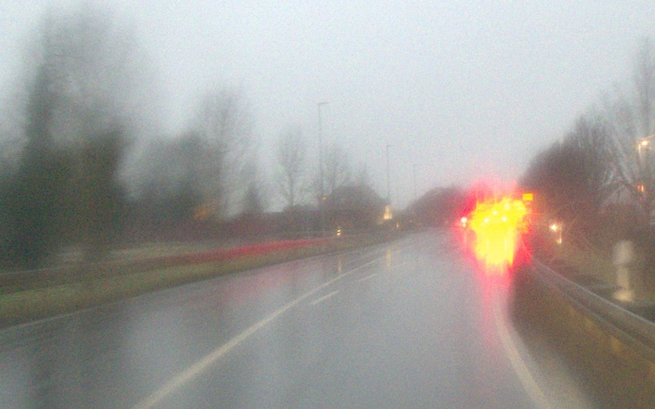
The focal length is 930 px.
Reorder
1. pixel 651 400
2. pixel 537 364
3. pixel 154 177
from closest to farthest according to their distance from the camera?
1. pixel 651 400
2. pixel 537 364
3. pixel 154 177

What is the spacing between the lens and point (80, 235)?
26901mm

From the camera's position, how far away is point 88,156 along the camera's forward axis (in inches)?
1050

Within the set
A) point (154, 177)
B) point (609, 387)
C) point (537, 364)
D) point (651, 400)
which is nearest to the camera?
point (651, 400)

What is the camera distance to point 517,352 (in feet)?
34.1

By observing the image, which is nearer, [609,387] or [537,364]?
[609,387]

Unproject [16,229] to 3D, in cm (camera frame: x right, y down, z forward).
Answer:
(-1948, 152, 6042)

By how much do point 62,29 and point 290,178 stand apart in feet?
99.0

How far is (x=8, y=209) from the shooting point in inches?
2401

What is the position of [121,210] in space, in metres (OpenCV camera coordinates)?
(-5.79, 0.16, 26.84)

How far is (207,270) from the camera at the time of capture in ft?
95.5

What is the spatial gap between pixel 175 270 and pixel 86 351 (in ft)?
12.4

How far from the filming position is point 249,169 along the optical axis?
42455 mm

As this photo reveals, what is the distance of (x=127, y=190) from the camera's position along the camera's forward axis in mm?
26468

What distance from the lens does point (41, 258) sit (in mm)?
63031

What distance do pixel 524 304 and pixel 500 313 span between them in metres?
1.31

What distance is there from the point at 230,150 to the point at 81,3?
1493 cm

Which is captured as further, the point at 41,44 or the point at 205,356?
the point at 41,44

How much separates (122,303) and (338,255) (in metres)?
34.3

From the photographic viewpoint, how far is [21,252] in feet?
200

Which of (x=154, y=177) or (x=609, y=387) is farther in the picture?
(x=154, y=177)

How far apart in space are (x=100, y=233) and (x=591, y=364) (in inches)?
779

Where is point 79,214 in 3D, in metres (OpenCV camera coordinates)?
(-6.93, 0.27, 26.88)
